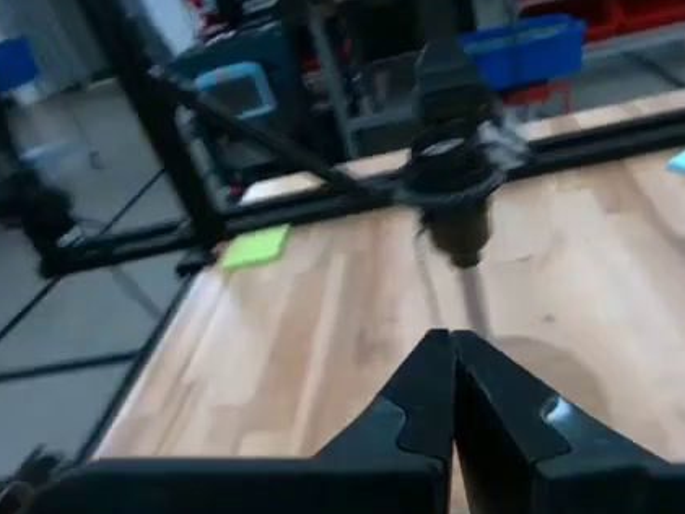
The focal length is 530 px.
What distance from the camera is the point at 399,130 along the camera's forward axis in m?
2.529

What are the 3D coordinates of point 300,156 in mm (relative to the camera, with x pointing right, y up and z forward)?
(-50, 125, 665)

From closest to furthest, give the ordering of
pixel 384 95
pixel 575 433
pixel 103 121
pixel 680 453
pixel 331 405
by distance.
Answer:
pixel 575 433
pixel 680 453
pixel 331 405
pixel 384 95
pixel 103 121

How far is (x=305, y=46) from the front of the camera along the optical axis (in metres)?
2.372

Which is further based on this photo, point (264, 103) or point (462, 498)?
point (264, 103)

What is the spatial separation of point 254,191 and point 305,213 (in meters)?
0.179

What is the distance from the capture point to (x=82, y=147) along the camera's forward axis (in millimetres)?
4023

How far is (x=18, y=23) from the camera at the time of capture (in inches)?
171.75

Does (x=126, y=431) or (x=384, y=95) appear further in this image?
(x=384, y=95)

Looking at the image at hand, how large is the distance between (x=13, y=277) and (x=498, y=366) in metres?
3.405

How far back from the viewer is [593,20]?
2.810 metres

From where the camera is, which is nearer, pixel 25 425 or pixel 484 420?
pixel 484 420

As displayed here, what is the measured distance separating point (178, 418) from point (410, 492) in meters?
0.474

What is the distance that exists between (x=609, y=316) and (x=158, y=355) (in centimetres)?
43.3

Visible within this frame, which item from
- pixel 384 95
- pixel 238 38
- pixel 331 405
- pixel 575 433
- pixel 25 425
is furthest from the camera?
pixel 384 95

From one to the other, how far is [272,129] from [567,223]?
2050 mm

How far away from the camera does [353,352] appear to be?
1.538 feet

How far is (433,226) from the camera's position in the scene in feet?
0.819

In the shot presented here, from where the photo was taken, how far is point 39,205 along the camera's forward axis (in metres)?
0.736

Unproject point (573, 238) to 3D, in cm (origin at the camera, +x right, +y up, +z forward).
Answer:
(23.3, 1.9, 50.6)

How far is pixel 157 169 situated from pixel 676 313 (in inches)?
137.62

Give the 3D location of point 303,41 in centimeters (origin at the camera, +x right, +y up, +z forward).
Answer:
(-16.6, 95.5, 235.4)

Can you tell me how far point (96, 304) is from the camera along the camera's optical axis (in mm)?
2451
